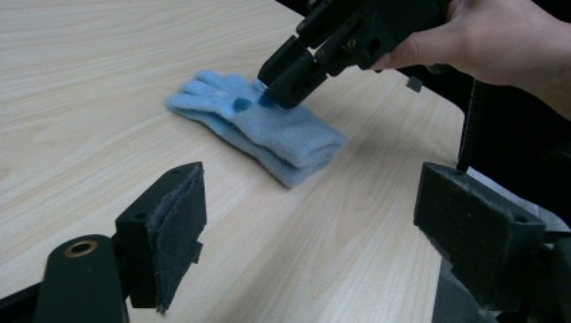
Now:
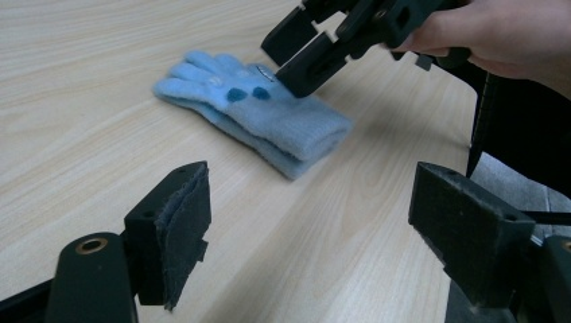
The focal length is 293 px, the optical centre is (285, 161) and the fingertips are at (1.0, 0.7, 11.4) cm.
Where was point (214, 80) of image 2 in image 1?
[222, 93]
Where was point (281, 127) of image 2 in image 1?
[280, 136]
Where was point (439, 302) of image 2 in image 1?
[426, 305]
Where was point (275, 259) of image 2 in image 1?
[275, 262]
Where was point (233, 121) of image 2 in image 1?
[238, 130]
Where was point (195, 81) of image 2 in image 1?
[204, 95]
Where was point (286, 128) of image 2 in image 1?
[284, 137]
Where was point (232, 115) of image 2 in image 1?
[237, 123]
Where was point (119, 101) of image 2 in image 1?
[133, 115]
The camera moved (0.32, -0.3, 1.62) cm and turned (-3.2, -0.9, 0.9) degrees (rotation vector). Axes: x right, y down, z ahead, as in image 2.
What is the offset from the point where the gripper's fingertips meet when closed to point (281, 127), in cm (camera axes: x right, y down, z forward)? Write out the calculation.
In image 1: (280, 136)
Lens distortion: small
Without the rotation = (280, 136) rotated by (3.2, 0.9, -0.9) degrees = (284, 119)
Disparity in y = 119 − 127 = -8 px, too small to triangulate
Depth by eye ≈ 18.5 cm
Right of the camera = (x − centre x) × depth ÷ focal length = (281 − 285) × 18.5 ÷ 293 = -0.3 cm
Down from the camera = (y − centre y) × depth ÷ focal length = (127 − 161) × 18.5 ÷ 293 = -2.1 cm
From the fingertips = (right, down, depth) − fingertips = (-0.3, -2.1, 18.5) − (1.0, 0.7, 11.4) = (-1.3, -2.8, 7.1) cm
If I closed now, would that point be between the fingertips? no
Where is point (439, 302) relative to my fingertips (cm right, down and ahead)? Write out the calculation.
In image 1: (426, 305)
Lens distortion: small
Without the rotation = (426, 305) rotated by (3.2, 0.9, -0.9) degrees = (430, 284)
Disparity in y = 284 − 302 = -18 px
Pixels from centre = 284 − 161 = 123 px
Depth = (focal length × move down − pixels from centre × move ahead) ÷ disparity = (293 × (-0.3) − 123 × 1.62) ÷ (-18) = (-87.9 − 199.26) ÷ (-18) = -287.16 ÷ (-18) = 16.0 cm
Right of the camera = (x − centre x) × depth ÷ focal length = (439 − 285) × 16.0 ÷ 293 = 8.4 cm
Down from the camera = (y − centre y) × depth ÷ focal length = (302 − 161) × 16.0 ÷ 293 = 7.7 cm
From the fingertips = (right, down, depth) − fingertips = (8.4, 7.7, 16.0) − (1.0, 0.7, 11.4) = (7.4, 7.0, 4.6) cm
If I closed now, would that point be between the fingertips? no
